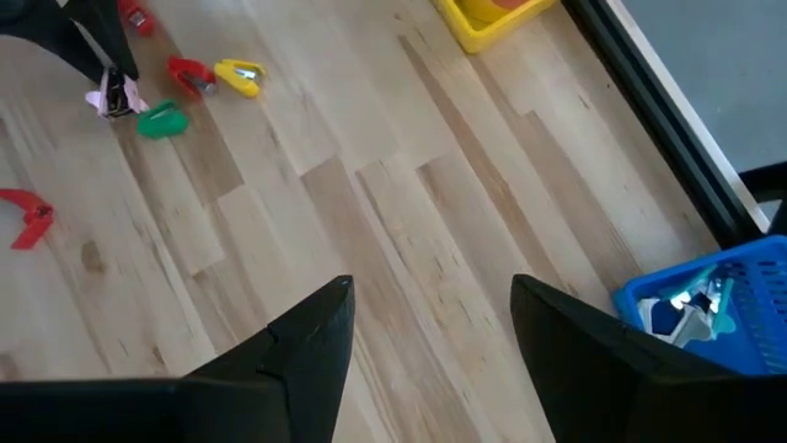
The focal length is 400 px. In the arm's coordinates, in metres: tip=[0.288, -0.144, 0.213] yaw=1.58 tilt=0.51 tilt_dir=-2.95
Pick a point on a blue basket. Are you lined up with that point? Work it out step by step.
Blue basket: at (750, 350)
Going straight down, the gripper lands at: (441, 281)
Offset right in the picture ≈ 0.239 m
Offset up in the picture ≈ -0.052 m
Picture right, in the arm's axes = (cos(yaw), sin(yaw)) = (cos(1.58), sin(1.58)) = (-0.009, 1.000)
Picture up, in the arm's axes = (-sin(yaw), cos(yaw)) = (-1.000, -0.009)
Move = offset right * picture right + offset up * picture up = 0.239 * (-0.009, 1.000) + (-0.052) * (-1.000, -0.009) = (0.050, 0.239) m
Goal = tip + move = (0.288, -0.144) + (0.050, 0.239) = (0.338, 0.095) m
Length of the move = sqrt(0.050^2 + 0.239^2) = 0.244 m
Lined up (within 0.02 m)? 0.244 >= 0.02, so no
